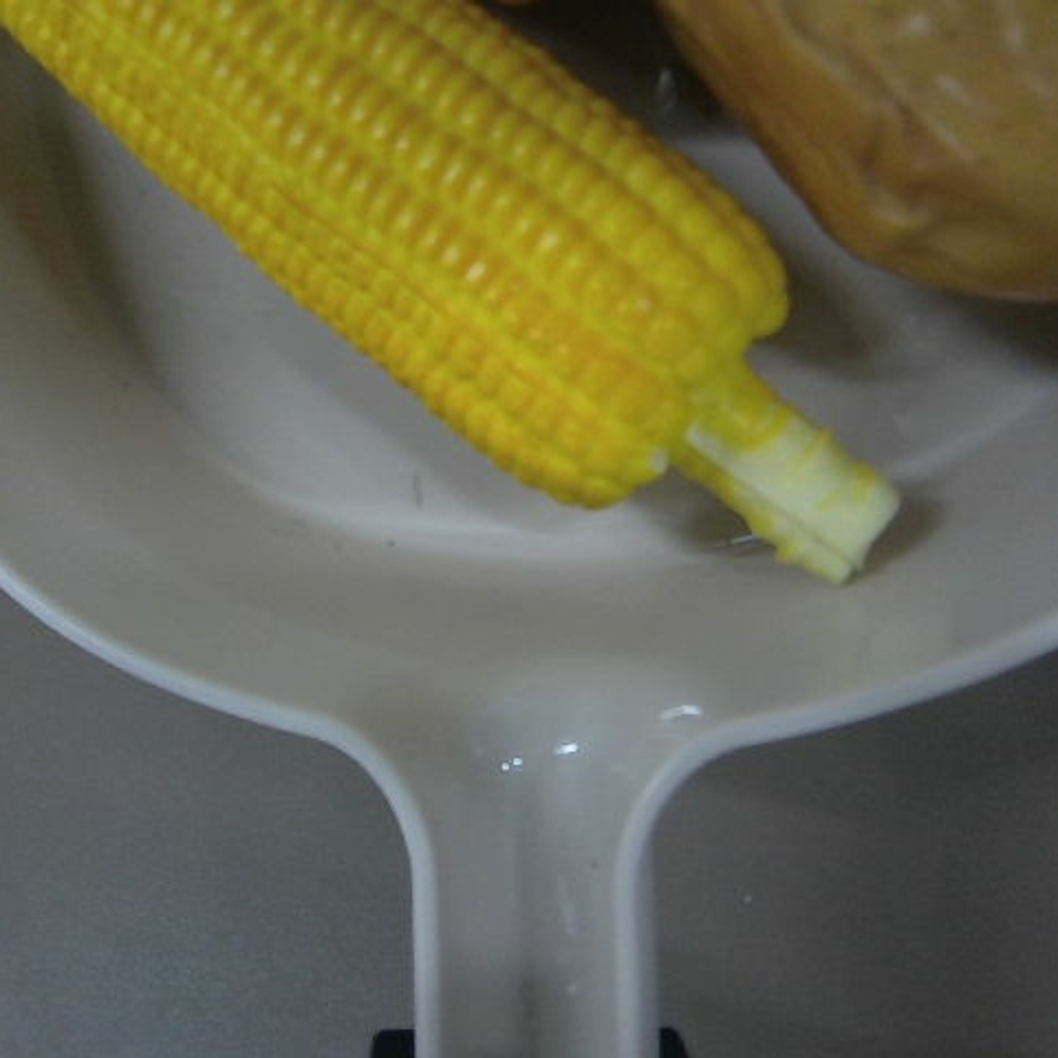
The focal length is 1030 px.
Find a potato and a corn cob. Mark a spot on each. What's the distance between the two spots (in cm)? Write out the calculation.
Potato: pixel (968, 142), depth ≈ 11.6 cm
Corn cob: pixel (543, 270), depth ≈ 13.0 cm
Gap in the image plane ≈ 4.8 cm
Depth gap = 13.0 − 11.6 = 1.4 cm
Straight-line distance = √(gap in the image plane² + depth gap²) = √(4.8² + 1.4²) = 5.0 cm
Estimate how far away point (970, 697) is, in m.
0.181
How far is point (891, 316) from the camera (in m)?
0.171
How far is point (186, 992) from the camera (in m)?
0.257
